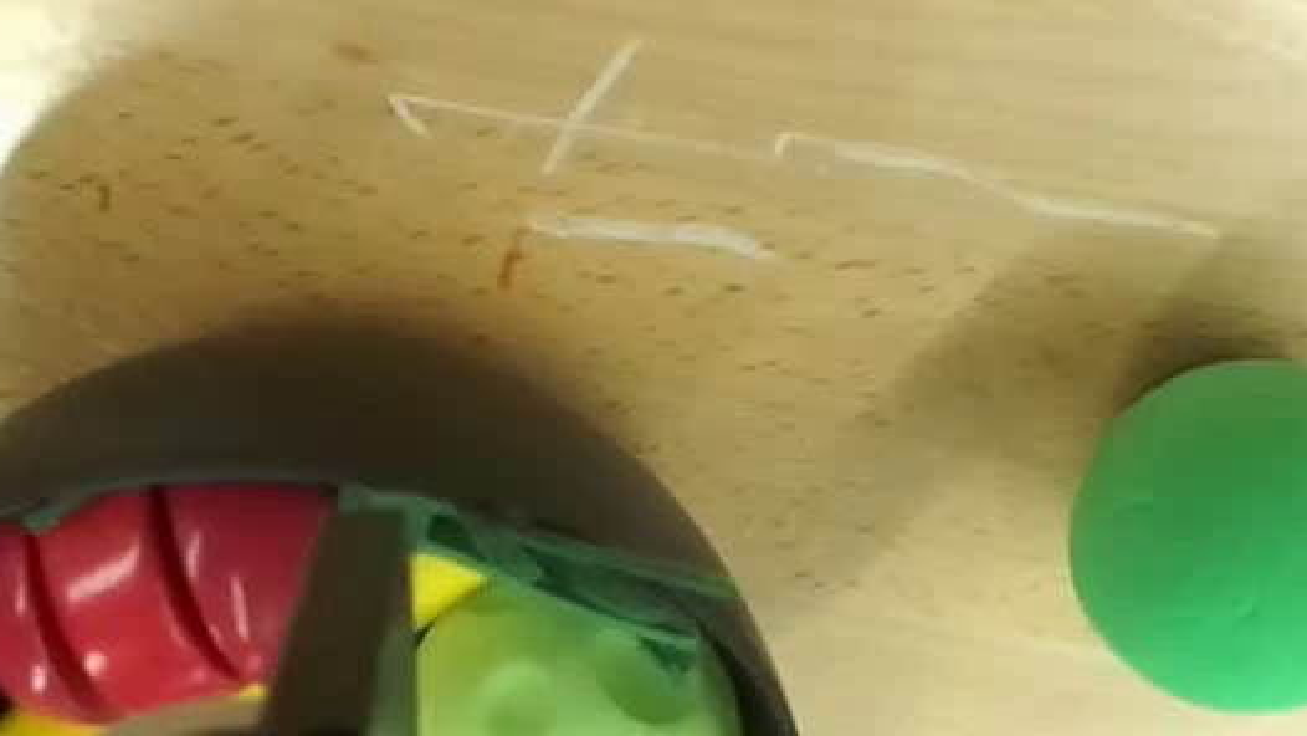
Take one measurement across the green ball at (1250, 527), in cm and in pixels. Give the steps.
Physical size ≈ 5.9 cm
Edges: (1217, 709), (1281, 362)
Size in the image = sqrt((1281 - 1217)^2 + (709 - 362)^2) = 353 px
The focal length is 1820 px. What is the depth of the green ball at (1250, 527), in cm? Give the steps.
Depth = focal length * physical size / size in the image = 1820 * 5.9 / 353 = 30.4 cm
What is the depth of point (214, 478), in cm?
25.5
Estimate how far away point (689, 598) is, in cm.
27.6
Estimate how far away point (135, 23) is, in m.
0.28
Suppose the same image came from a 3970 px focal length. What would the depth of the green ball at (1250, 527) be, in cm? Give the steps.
Depth = focal length * physical size / size in the image = 3970 * 5.9 / 353 = 66.4 cm
